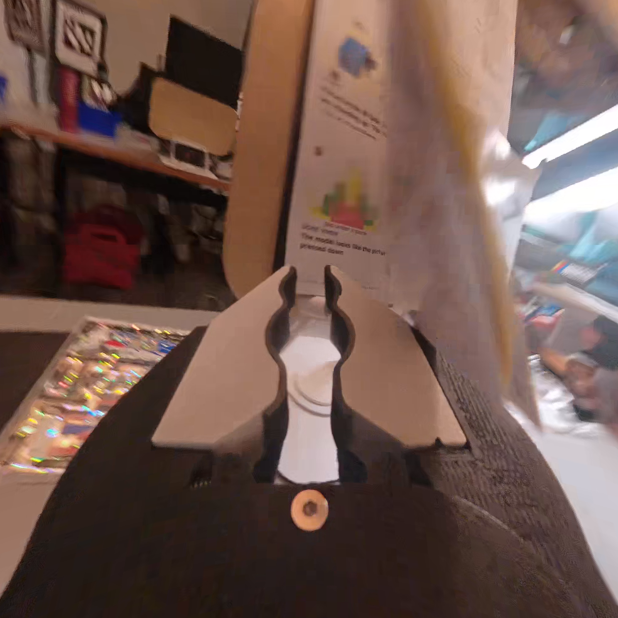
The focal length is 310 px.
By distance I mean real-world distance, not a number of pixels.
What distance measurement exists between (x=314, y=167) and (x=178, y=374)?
7.25 inches

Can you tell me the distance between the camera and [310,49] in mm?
198

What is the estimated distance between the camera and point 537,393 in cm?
56.5

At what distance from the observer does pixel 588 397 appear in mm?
322

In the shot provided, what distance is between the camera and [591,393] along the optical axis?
12.53 inches

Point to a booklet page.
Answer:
(346, 168)

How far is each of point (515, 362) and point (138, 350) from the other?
1.216 feet

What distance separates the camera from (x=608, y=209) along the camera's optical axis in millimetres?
584

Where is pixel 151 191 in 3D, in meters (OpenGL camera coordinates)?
(-0.715, 0.542, -1.403)

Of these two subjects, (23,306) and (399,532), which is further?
(23,306)

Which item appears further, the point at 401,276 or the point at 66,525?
the point at 401,276

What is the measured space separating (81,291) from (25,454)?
1.61 metres

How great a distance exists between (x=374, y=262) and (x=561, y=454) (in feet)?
1.51

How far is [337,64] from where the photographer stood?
20.5 cm

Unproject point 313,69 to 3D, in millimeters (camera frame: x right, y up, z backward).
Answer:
(3, 158, -197)

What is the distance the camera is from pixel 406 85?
0.22 m

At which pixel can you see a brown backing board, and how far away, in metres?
(266, 128), 0.198 metres

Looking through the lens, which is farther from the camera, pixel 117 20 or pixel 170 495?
pixel 117 20

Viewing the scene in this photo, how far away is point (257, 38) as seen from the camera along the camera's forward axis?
184 mm
